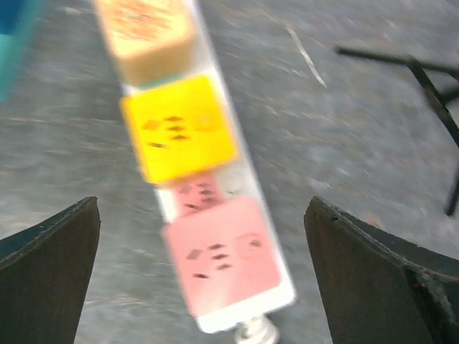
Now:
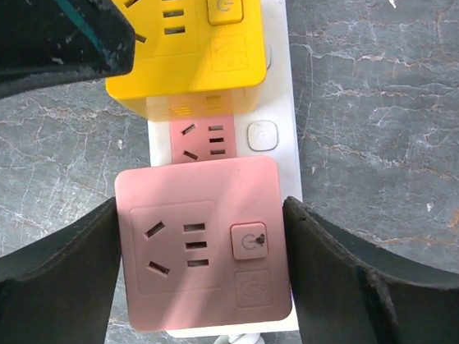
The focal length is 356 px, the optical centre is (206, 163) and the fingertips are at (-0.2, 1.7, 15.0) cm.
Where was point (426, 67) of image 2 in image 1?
[344, 123]
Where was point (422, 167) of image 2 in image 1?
[343, 187]
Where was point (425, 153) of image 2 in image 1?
[344, 178]
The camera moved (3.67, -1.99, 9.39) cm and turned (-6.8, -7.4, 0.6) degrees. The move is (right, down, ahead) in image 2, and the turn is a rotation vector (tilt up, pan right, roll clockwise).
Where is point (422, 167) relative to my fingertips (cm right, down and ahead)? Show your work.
Match in image 1: (343, 187)
Lens distortion: small
Without the rotation = (343, 187) rotated by (6.8, 7.4, -0.6) degrees = (399, 143)
Shift in y = 143 - 167 = -24 px
Pixels from centre = 143 - 163 = -20 px
Depth = (focal length · move down - pixels from centre · move ahead) / shift = (356 · (-1.99) - (-20) · 9.39) / (-24) = (-708.44 - (-187.8)) / (-24) = -520.64 / (-24) = 21.7 cm
Right of the camera = (x - centre x) · depth / focal length = (422 - 206) · 21.7 / 356 = 13.2 cm
Down from the camera = (y - centre y) · depth / focal length = (167 - 163) · 21.7 / 356 = 0.2 cm
From the fingertips = (right, down, depth) - fingertips = (13.2, 0.2, 21.7) - (-0.2, 1.7, 15.0) = (13.4, -1.5, 6.7) cm
Would closing now pinch that exact spot? no
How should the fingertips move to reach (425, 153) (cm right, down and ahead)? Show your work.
Match in image 1: (344, 178)
Lens distortion: small
Without the rotation = (344, 178) rotated by (6.8, 7.4, -0.6) degrees = (400, 133)
Shift in x = 400 - 425 = -25 px
Pixels from centre = 400 - 206 = 194 px
Depth = (focal length · move right - pixels from centre · move ahead) / shift = (356 · 3.67 - 194 · 9.39) / (-25) = (1306.52 - 1821.66) / (-25) = -515.14 / (-25) = 20.6 cm
Right of the camera ≈ 12.8 cm
Down from the camera ≈ -0.6 cm
From the fingertips = (right, down, depth) - fingertips = (12.8, -0.6, 20.6) - (-0.2, 1.7, 15.0) = (13.0, -2.3, 5.6) cm
Would closing now pinch that exact spot? no
